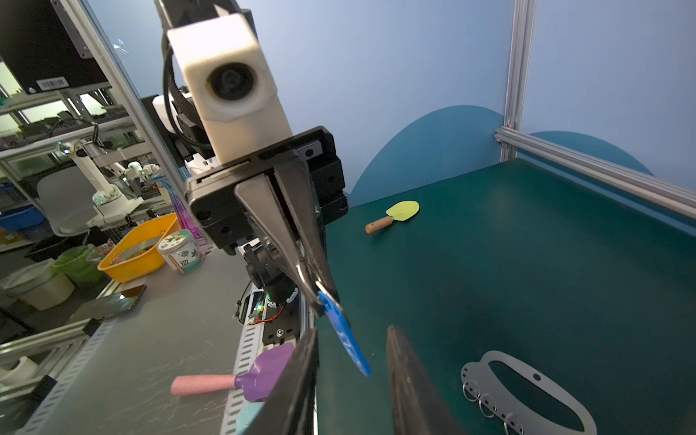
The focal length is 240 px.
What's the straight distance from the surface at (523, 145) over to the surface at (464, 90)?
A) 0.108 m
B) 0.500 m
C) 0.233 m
C
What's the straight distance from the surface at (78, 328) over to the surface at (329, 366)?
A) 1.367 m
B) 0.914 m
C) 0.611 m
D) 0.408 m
C
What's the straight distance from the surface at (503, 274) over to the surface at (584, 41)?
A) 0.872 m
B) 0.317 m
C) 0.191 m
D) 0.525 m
D
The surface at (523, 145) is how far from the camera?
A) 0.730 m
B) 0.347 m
A
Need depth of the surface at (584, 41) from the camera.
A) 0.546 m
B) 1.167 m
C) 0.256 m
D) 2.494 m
A
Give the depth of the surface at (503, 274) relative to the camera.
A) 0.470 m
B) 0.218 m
A
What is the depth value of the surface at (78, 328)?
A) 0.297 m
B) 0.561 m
B
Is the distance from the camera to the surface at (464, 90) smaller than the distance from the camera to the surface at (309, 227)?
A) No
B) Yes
A
